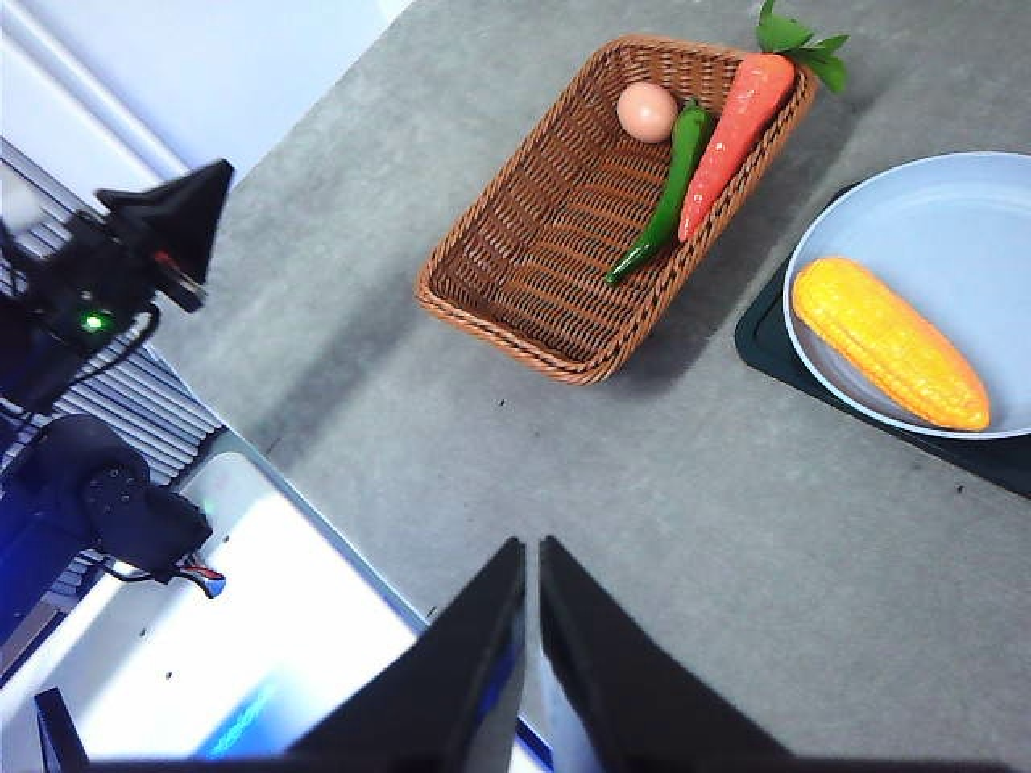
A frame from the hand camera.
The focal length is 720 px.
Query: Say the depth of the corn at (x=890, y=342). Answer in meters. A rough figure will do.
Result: 0.41 meters from the camera.
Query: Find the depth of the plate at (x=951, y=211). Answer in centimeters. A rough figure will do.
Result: 47 centimeters or so.
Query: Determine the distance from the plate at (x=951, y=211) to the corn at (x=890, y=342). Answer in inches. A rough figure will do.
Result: They're about 5 inches apart.
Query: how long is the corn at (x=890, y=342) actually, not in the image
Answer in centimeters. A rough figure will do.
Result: That's around 13 centimeters.
